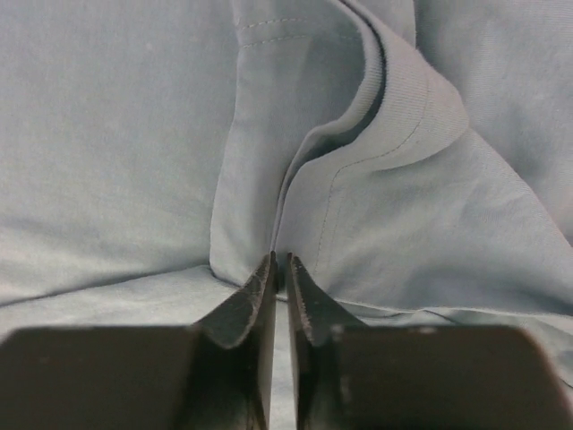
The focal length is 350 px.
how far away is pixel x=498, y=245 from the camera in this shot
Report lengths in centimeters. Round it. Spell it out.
fourteen centimetres
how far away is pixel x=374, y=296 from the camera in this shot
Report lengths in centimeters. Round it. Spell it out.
sixteen centimetres
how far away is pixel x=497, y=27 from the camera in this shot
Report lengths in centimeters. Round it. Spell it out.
fifteen centimetres
